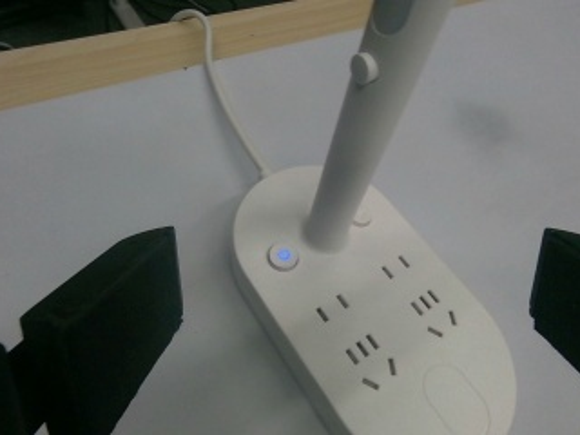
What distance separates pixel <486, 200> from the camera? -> Approximately 29.0 centimetres
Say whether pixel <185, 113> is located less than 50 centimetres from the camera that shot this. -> Yes
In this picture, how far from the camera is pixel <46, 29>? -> Approximately 128.7 centimetres
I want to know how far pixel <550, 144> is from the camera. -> Approximately 33.5 centimetres
